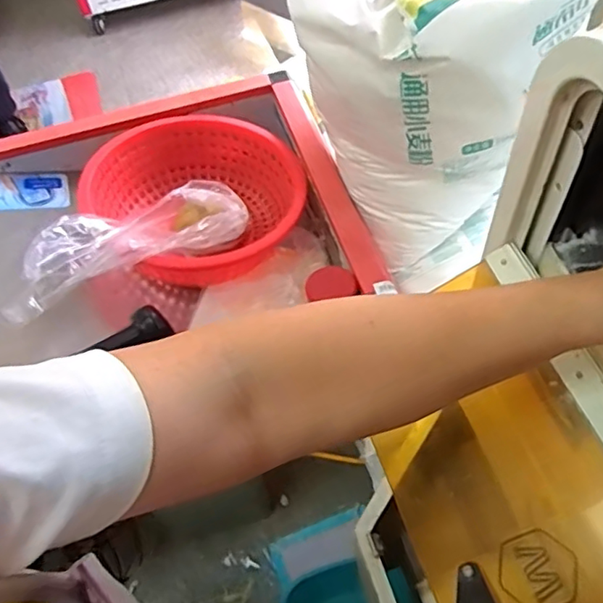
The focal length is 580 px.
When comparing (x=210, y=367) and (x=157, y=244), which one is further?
(x=157, y=244)

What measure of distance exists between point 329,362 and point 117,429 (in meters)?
0.103

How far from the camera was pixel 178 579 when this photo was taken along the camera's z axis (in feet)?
4.307

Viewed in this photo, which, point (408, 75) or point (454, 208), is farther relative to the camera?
point (454, 208)

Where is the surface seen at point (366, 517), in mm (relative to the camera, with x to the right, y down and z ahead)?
(73, 245, 654)

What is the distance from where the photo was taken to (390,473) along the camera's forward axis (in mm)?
650

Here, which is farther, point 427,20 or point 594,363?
point 427,20

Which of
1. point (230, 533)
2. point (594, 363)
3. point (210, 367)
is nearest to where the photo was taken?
point (210, 367)

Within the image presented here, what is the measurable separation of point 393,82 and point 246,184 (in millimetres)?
466

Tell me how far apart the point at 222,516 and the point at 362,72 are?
3.593 feet

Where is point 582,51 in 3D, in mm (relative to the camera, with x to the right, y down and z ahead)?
(137, -121, 281)

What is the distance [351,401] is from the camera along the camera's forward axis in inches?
11.26

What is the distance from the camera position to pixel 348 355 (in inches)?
11.15

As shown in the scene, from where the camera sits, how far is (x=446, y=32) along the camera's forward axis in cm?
55.1

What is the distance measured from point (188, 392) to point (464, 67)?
0.449m

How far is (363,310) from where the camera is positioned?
0.953 feet

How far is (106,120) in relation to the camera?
97.8cm

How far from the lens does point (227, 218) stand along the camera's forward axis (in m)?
0.837

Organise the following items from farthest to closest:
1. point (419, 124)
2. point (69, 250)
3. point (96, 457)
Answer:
point (69, 250), point (419, 124), point (96, 457)

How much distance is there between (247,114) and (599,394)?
0.820 m

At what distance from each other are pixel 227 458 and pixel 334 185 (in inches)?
25.21

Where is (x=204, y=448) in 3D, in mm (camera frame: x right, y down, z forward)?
(-46, 70, 275)

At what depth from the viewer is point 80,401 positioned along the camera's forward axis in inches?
9.39
